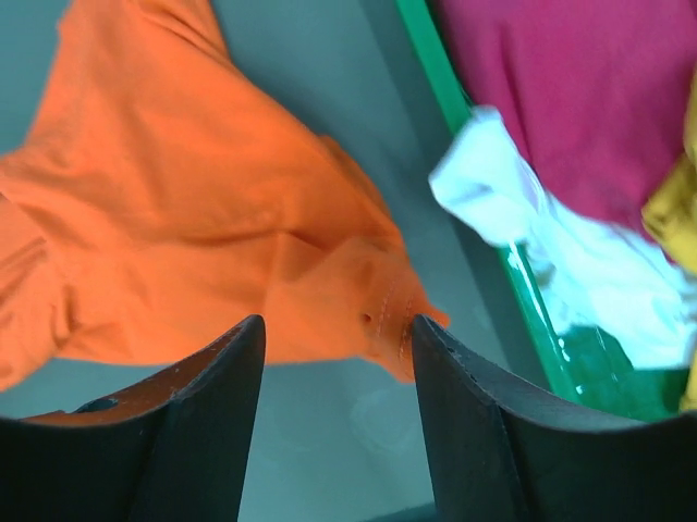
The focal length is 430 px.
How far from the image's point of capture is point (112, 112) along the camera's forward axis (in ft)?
0.861

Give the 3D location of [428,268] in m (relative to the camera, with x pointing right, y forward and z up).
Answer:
(0.052, 0.279, -0.002)

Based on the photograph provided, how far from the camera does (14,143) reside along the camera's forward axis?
299 mm

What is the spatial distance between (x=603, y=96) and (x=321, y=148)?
14.5cm

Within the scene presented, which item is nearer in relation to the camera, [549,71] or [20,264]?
[549,71]

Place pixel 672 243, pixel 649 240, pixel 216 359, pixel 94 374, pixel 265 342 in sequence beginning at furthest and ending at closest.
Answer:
pixel 94 374, pixel 649 240, pixel 672 243, pixel 265 342, pixel 216 359

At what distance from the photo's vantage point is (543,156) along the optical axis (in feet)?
0.656

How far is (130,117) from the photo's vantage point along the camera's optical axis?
26.3 cm

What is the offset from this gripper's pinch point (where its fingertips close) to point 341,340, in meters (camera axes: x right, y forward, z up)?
(0.000, 0.060, -0.017)

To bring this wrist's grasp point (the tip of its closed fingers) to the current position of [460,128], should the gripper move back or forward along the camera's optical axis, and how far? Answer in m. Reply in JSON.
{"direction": "forward", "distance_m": 0.053}

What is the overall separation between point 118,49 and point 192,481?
0.281m

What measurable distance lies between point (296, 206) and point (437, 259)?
0.096 meters

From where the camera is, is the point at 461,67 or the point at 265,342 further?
the point at 461,67

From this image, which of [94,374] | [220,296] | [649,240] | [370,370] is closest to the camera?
[649,240]

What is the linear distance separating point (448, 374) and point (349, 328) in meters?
0.104

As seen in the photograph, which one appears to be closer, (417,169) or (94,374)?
(417,169)

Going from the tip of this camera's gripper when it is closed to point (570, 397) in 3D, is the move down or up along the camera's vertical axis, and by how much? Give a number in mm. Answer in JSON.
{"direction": "down", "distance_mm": 49}

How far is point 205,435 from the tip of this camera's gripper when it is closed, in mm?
70

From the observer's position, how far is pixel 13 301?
27.8cm

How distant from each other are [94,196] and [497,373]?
0.264 m

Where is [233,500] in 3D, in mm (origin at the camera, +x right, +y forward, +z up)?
(-29, 108, -60)

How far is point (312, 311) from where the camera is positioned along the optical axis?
214mm

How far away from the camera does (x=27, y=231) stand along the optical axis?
0.274 metres

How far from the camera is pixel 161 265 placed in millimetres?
261

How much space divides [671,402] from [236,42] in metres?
0.361

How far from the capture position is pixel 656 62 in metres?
0.171

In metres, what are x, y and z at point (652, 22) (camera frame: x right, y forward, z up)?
(0.123, 0.171, 0.098)
